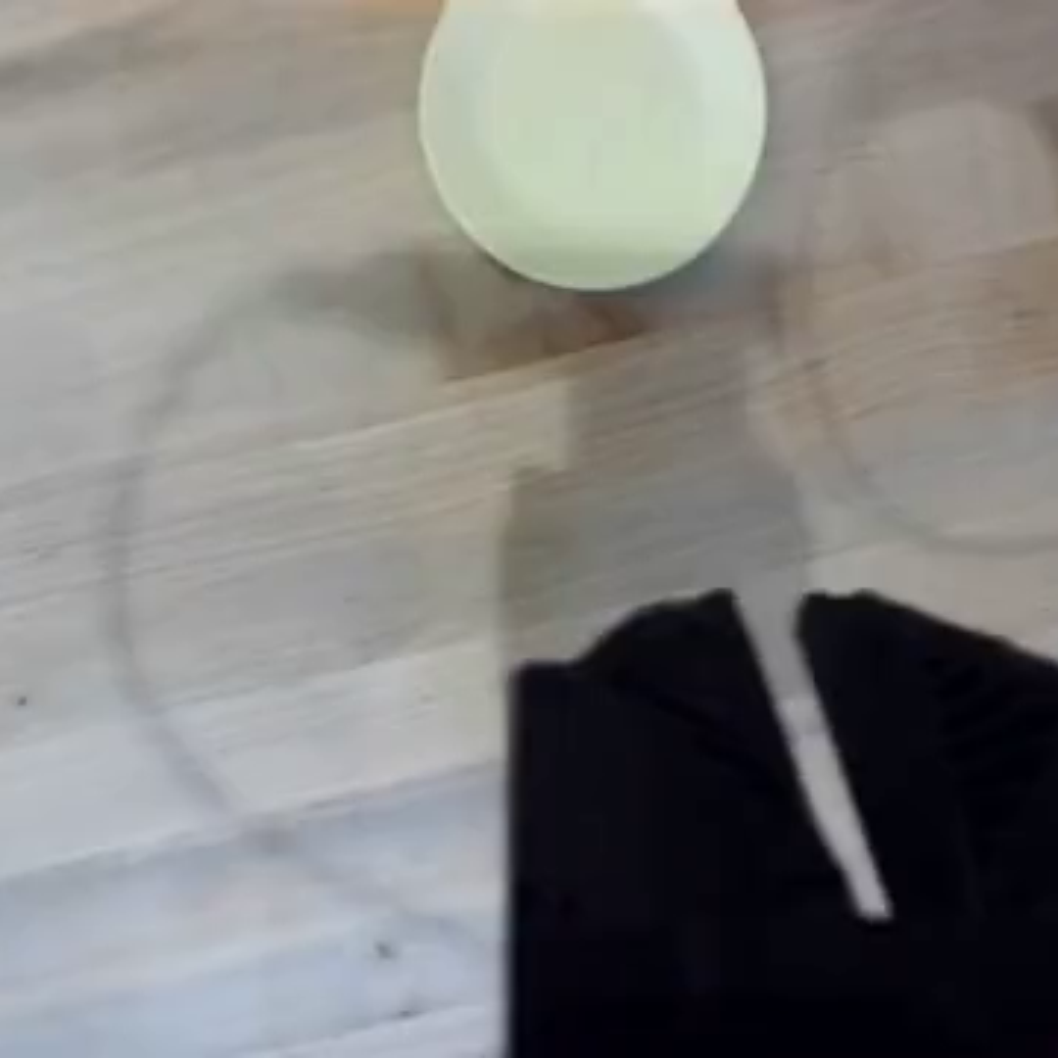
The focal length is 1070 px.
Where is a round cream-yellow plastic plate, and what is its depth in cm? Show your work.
Location: (595, 98)
Edge pixels: (424, 145), (762, 145)
Span in the image = 762 - 424 = 338 px
Physical span ≈ 11.3 cm
Distance = focal length × physical span / span in the image = 1070 × 11.3 / 338 = 35.8 cm
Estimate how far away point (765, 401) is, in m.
0.378
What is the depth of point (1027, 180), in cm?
36.9
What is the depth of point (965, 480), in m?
0.384
